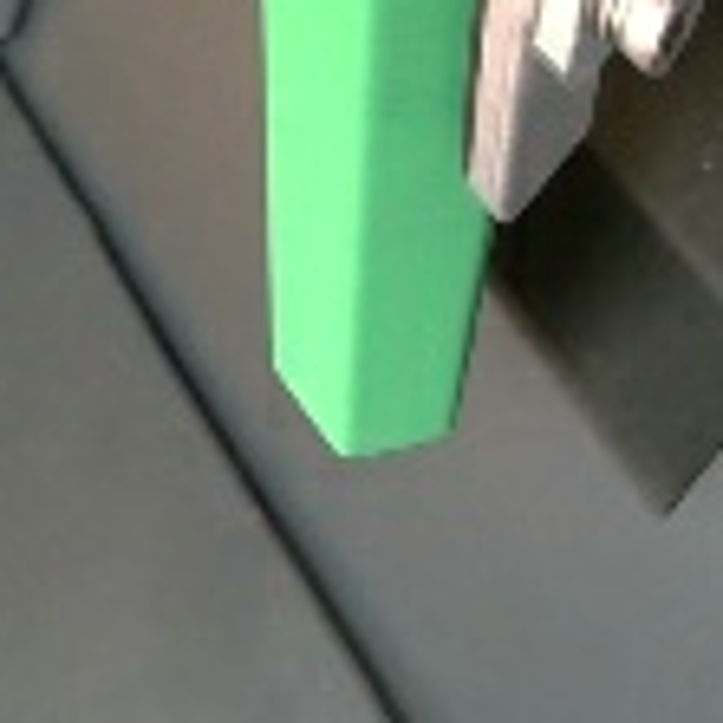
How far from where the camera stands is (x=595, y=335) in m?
0.247

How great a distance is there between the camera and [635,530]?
28.0 centimetres

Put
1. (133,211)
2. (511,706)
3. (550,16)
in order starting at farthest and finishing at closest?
(133,211) > (511,706) > (550,16)

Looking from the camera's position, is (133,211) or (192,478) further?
(133,211)

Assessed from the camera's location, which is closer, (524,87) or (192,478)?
(524,87)

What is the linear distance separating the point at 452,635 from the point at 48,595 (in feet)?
0.448

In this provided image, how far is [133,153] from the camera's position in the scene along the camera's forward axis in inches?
14.90

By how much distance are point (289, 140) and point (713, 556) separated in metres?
0.171

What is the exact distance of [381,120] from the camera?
0.128 m

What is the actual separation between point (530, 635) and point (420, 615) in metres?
0.039

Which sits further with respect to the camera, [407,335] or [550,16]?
[407,335]

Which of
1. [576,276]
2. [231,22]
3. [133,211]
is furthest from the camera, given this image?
[133,211]

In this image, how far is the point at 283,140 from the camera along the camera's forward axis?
0.145 m

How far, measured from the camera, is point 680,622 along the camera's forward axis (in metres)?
0.276

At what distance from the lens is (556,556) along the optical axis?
11.66 inches

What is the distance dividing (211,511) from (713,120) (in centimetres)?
19.3

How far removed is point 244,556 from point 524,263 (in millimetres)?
141

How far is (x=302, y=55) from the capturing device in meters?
0.131

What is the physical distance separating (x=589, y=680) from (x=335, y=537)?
92 mm

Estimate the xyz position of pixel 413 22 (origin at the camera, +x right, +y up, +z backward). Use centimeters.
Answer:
(0.6, 3.1, -11.9)

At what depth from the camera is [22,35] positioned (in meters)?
0.408

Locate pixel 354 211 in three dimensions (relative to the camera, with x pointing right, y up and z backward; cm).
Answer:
(-0.1, 1.6, -13.9)

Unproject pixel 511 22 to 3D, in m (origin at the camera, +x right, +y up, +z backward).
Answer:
(0.017, 0.028, -0.110)
